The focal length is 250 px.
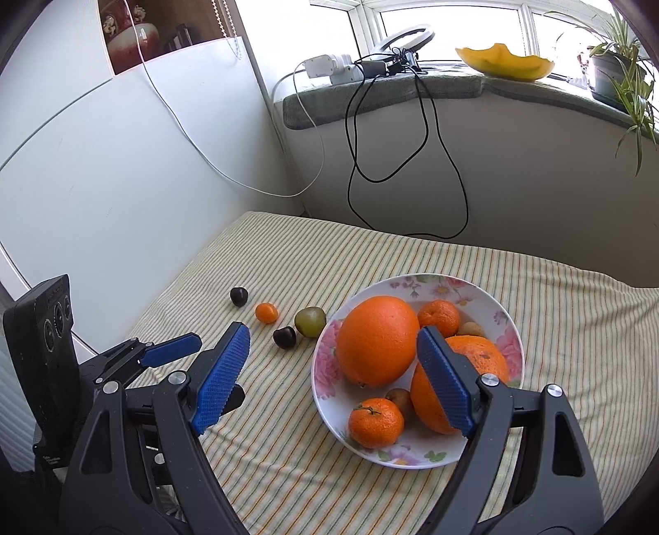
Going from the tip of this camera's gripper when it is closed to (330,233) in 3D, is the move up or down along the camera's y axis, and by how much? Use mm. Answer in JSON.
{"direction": "up", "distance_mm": 77}

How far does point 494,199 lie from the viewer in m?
0.39

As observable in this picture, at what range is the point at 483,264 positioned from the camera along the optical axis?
0.26 metres

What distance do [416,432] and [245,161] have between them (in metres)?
0.56

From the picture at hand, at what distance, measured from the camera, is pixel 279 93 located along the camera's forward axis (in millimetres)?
500

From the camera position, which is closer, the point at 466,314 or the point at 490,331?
the point at 490,331

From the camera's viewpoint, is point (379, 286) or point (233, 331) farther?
point (379, 286)

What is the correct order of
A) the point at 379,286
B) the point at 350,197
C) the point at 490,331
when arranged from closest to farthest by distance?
1. the point at 490,331
2. the point at 379,286
3. the point at 350,197

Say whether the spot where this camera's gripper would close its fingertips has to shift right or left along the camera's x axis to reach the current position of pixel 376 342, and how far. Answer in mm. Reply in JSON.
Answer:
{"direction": "right", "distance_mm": 30}

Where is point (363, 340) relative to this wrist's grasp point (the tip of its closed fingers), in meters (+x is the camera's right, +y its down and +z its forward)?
(0.022, 0.020, 0.042)

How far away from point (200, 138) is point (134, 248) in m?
0.24

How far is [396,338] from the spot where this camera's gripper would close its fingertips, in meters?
0.06

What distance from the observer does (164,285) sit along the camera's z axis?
40.4 centimetres

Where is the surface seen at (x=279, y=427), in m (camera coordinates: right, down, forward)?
(-0.046, 0.150, 0.188)

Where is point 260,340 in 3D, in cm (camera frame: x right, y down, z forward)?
(-8.1, 9.3, 27.2)

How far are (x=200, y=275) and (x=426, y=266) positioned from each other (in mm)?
355

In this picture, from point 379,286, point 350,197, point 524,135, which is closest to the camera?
point 379,286

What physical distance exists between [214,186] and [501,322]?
1.687 ft

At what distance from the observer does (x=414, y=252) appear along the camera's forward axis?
306 millimetres

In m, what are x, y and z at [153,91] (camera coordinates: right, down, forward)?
(-0.312, -0.297, 0.286)

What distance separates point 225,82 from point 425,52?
854 millimetres

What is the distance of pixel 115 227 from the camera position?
305 mm

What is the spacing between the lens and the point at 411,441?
0.465ft

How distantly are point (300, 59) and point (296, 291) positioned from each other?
0.62 m

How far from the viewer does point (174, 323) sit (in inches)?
12.66

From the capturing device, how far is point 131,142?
0.949ft

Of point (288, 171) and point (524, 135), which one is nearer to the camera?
point (524, 135)
